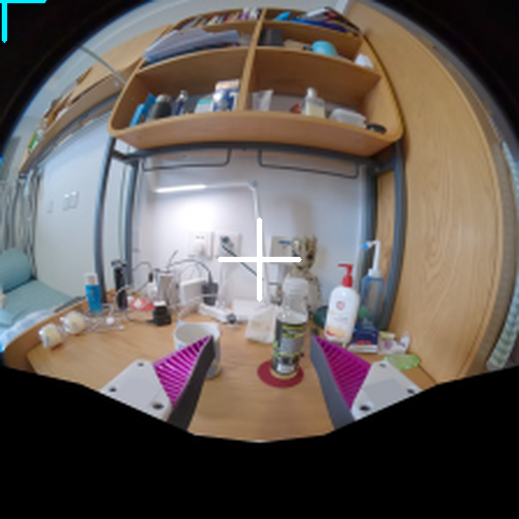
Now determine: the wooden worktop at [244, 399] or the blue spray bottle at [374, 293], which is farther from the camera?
The blue spray bottle sits farther back.

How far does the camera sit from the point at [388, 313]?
Somewhere near 47.1 cm.

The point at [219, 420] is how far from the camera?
About 21.6 cm from the camera.

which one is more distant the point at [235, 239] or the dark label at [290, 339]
The farther one is the point at [235, 239].

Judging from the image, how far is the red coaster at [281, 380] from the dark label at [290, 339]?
10.6 cm or so.

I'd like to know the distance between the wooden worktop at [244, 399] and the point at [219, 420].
Somewhere around 6.3 cm.

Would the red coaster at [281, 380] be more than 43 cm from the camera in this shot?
No.

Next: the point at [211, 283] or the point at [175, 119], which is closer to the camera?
The point at [175, 119] is nearer the lens.

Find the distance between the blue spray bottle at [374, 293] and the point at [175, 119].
Roughly 68.3 cm in a straight line.

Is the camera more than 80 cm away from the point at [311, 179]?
No.

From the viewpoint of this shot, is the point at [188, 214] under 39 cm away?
No.

